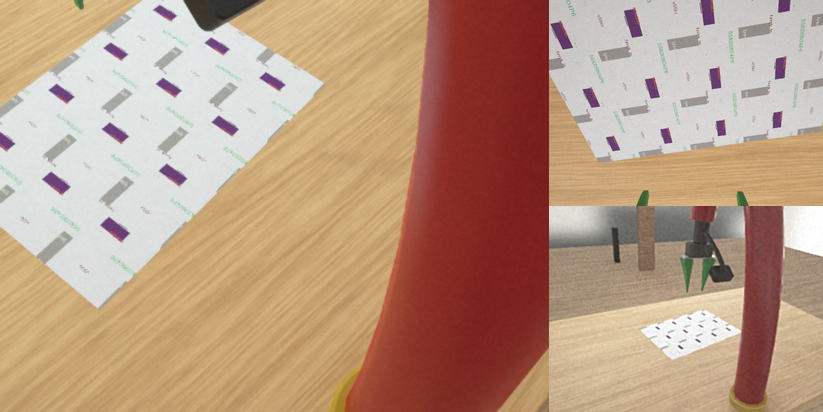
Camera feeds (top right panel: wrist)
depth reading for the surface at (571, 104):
0.272 m
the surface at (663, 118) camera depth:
0.284 m
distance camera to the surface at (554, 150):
0.311 m
